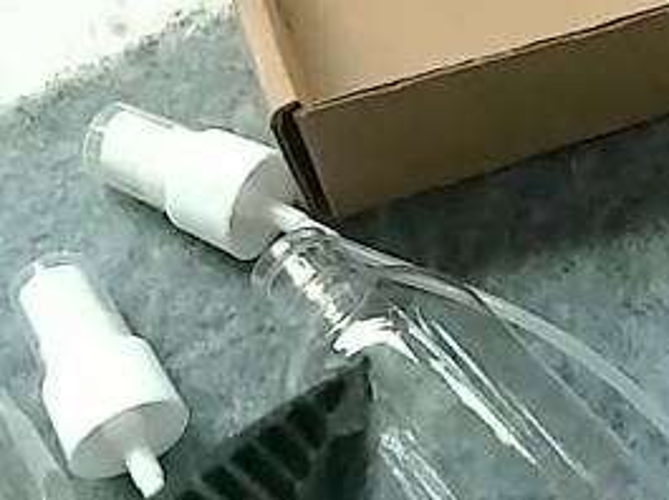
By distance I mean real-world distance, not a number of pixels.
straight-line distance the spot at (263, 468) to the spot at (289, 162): 10 cm
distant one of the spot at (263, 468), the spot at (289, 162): the spot at (289, 162)
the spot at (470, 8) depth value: 25 cm
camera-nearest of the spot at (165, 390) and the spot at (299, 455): the spot at (299, 455)
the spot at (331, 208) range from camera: 23 cm
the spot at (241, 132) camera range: 25 cm
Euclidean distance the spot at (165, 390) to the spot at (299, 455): 10 cm
